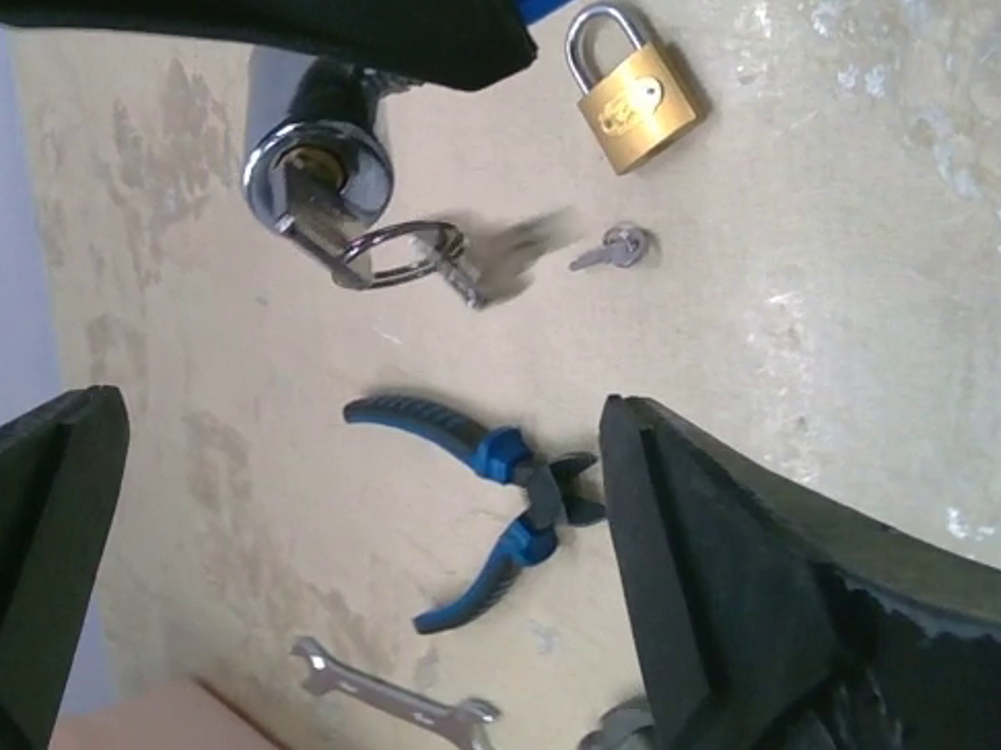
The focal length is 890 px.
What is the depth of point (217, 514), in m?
0.592
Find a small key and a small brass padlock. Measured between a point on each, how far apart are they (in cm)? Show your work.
Small key: at (620, 250), depth: about 32.3 cm
Small brass padlock: at (639, 101), depth: about 29.9 cm
Difference across the image: about 5.0 cm
Depth difference = 32.3 - 29.9 = 2.4 cm
Distance = sqrt(difference across the image^2 + depth difference^2) = sqrt(5.0^2 + 2.4^2) = 5.5 cm
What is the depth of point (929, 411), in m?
0.260
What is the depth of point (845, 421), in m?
0.279
